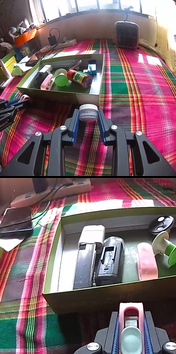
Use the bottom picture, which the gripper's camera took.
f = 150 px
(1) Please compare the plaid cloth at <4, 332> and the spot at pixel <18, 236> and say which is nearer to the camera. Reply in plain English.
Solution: The plaid cloth at <4, 332> is closer.
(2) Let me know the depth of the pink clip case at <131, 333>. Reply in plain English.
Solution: 9.6 centimetres.
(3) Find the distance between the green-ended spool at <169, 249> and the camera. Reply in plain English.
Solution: Roughly 16.3 centimetres from the viewpoint.
